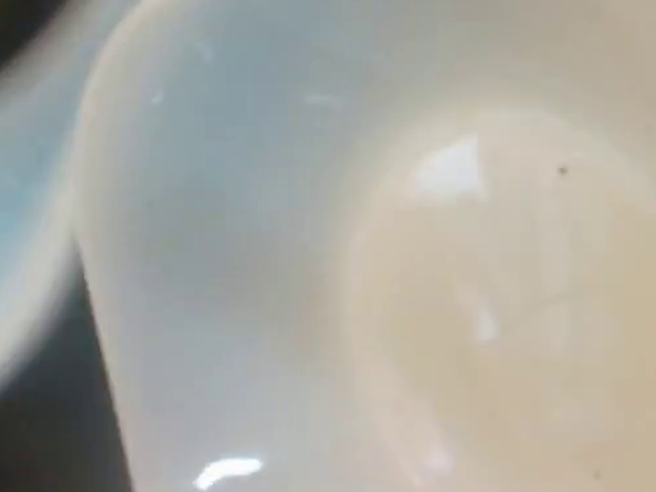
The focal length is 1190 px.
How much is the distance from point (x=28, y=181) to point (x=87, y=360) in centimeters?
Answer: About 3.8 centimetres apart.
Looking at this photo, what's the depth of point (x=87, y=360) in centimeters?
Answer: It's roughly 24.9 centimetres from the lens.
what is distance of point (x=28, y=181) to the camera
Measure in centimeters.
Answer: Close to 24.1 centimetres.
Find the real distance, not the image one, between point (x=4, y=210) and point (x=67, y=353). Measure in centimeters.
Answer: Around 3.2 centimetres, point to point.
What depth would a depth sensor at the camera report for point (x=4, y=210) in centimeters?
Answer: 24.4 centimetres or so.
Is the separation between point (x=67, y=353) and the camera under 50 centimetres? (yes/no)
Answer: yes
